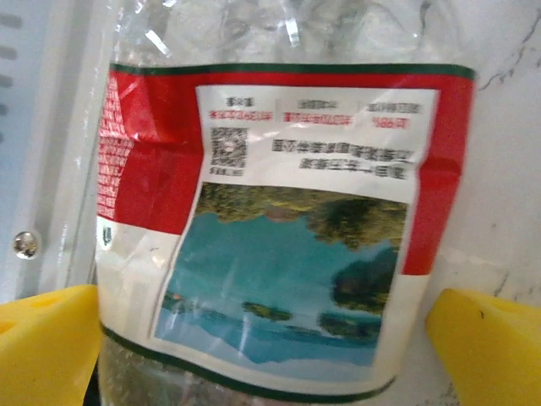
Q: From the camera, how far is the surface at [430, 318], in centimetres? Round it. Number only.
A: 9
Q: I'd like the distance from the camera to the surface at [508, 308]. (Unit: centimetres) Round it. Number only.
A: 8
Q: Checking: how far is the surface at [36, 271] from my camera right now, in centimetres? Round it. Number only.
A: 13
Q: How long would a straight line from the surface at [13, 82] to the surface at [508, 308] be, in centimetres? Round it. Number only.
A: 18
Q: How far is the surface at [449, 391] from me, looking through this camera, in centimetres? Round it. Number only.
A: 9
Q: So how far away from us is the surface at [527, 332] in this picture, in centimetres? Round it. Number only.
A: 7
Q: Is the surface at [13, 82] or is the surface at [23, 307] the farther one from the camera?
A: surface at [13, 82]
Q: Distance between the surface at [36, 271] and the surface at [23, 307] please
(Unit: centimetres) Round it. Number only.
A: 6
